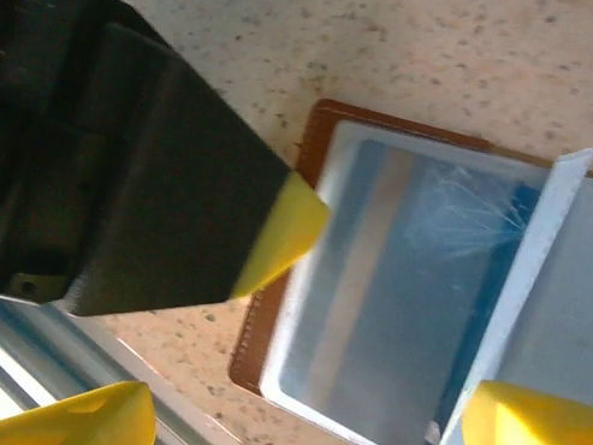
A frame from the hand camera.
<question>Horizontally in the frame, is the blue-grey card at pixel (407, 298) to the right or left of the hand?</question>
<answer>Right.</answer>
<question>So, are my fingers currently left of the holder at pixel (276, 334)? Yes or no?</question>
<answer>No.</answer>
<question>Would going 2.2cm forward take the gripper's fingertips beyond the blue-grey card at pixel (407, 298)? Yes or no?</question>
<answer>No.</answer>
